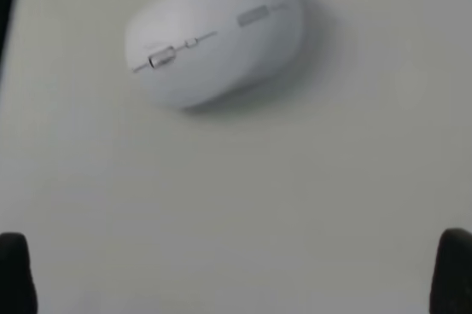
| forward reach from the fingertips to the mouse | 17 centimeters |
